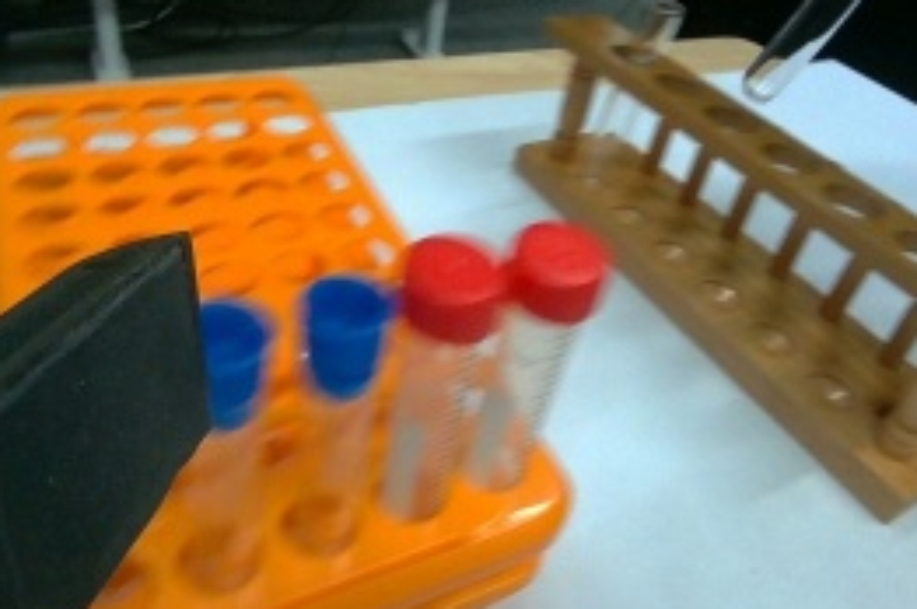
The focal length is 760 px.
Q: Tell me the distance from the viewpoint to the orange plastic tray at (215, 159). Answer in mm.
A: Close to 284 mm.
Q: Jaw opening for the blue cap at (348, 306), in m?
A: Roughly 0.013 m.
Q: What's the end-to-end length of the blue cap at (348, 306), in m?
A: I'd say 0.021 m.
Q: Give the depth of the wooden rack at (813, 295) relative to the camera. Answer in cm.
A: Around 34.0 cm.
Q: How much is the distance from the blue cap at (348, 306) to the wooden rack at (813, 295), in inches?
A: I get 10.4 in.
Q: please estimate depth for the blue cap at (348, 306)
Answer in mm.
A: It's 134 mm away.
